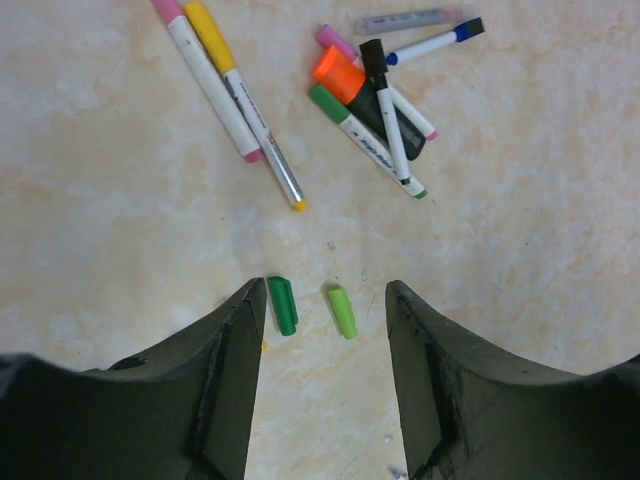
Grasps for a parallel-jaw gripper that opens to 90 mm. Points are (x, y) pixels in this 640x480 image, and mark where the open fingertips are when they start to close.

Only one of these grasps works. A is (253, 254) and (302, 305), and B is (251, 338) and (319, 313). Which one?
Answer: B

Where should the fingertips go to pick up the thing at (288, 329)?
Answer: [[258, 313], [305, 297]]

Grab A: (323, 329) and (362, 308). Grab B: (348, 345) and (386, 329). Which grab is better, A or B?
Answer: A

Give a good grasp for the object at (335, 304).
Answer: [[321, 316], [355, 298]]

